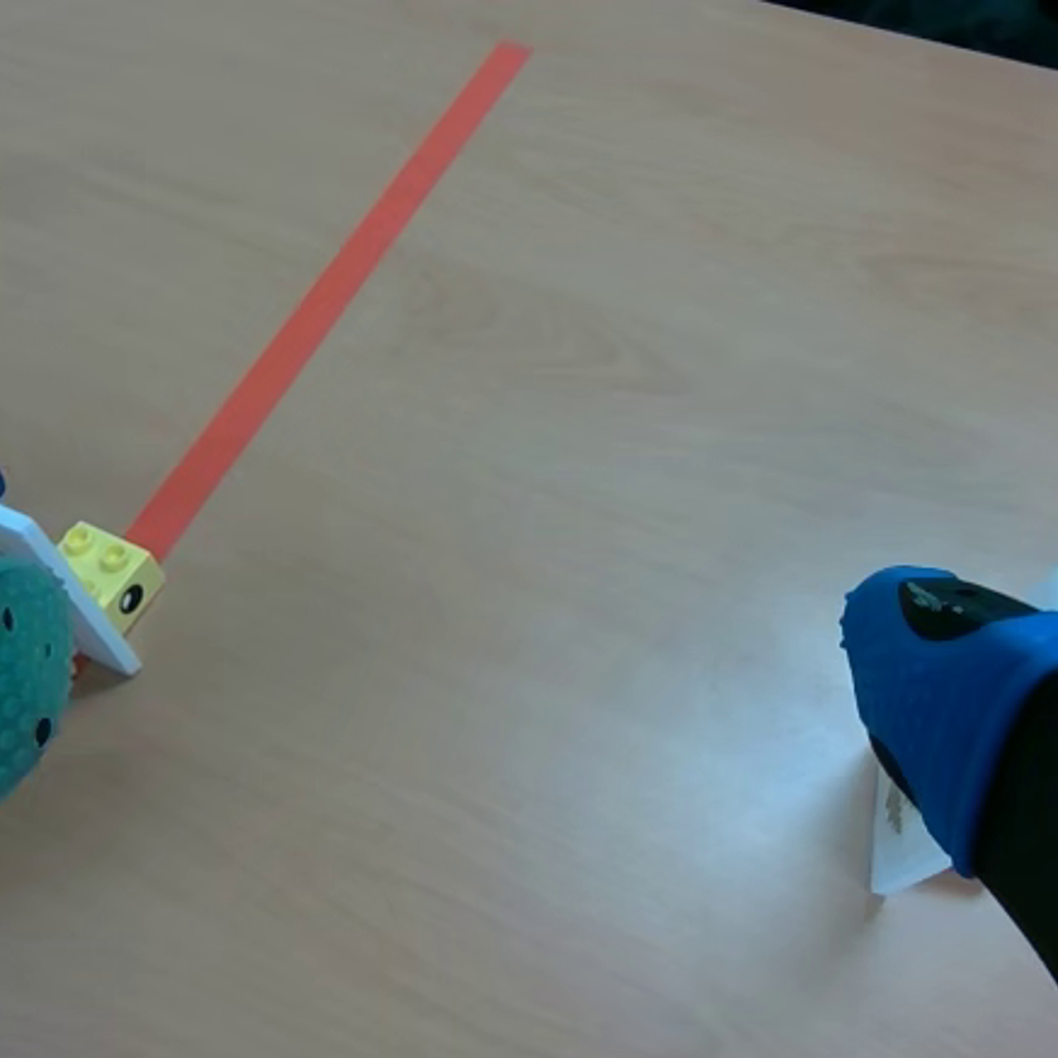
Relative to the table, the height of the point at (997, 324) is 0 millimetres.
